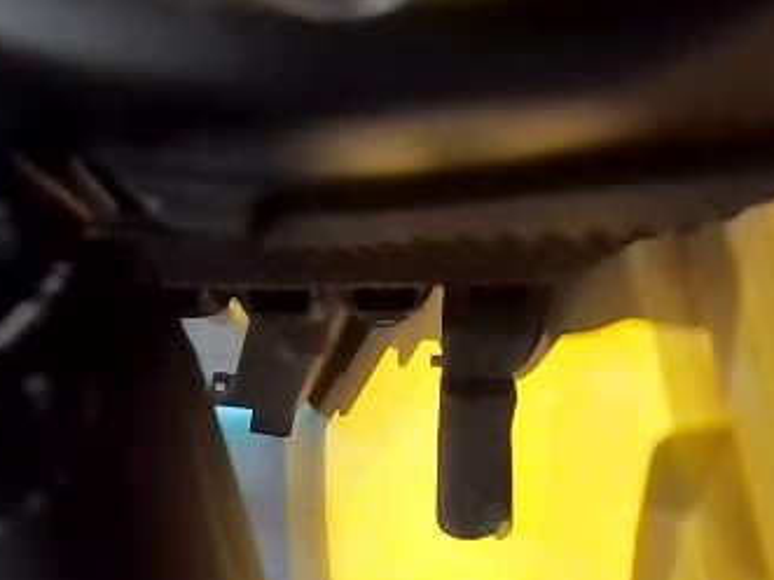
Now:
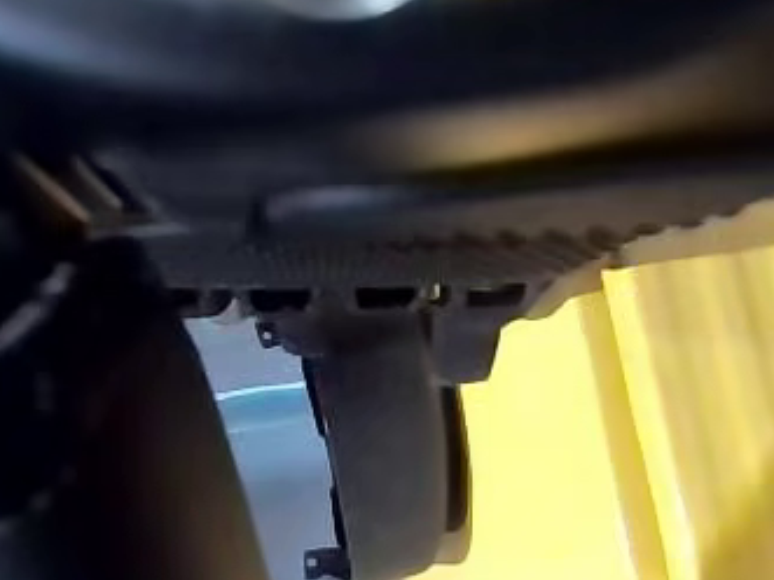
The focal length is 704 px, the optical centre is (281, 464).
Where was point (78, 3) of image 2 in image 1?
moved
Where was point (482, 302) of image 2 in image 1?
on the gripper
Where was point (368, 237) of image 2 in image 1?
on the gripper
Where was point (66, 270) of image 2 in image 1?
on the gripper
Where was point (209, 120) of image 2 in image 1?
on the gripper
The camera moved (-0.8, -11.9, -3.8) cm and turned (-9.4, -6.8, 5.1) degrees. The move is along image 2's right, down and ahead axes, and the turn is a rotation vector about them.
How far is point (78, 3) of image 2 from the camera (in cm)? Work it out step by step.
In image 1: it moved, so can't triangulate
Depth ≈ 4.8 cm
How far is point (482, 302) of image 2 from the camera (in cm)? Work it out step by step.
In image 1: it moves with the camera, so can't triangulate
Depth ≈ 11.4 cm
